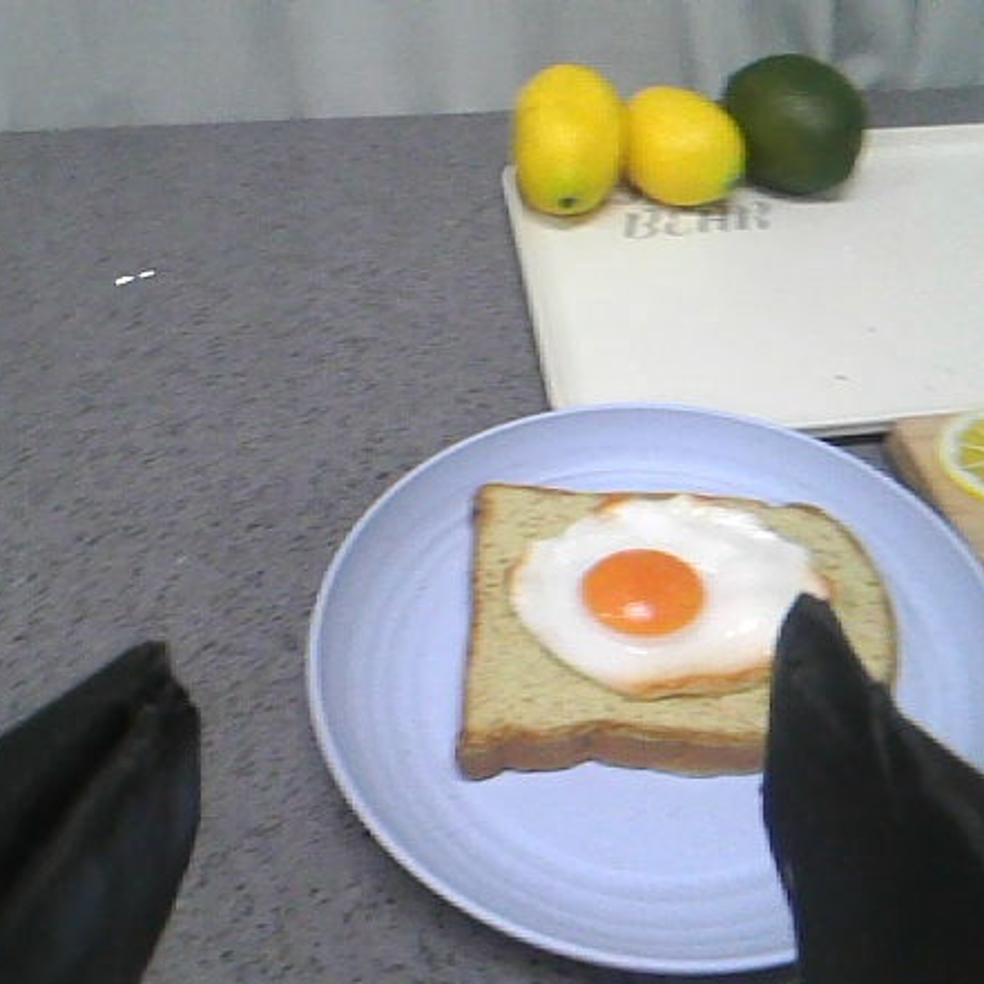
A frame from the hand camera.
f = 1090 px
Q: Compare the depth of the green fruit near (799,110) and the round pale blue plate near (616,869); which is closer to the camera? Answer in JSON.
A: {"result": "round pale blue plate"}
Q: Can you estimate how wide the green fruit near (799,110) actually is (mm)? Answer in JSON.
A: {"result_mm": 64}
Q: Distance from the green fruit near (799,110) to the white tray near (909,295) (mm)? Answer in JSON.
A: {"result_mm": 119}
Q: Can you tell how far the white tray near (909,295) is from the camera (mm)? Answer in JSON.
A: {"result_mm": 545}
